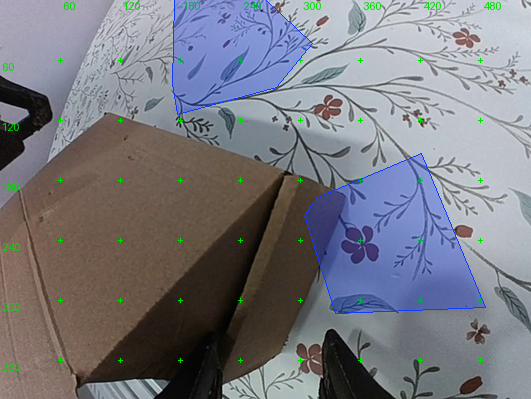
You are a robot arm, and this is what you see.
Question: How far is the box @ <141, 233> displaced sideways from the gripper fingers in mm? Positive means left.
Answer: +43

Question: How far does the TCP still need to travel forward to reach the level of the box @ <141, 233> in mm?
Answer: 12

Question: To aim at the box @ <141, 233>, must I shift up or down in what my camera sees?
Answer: up

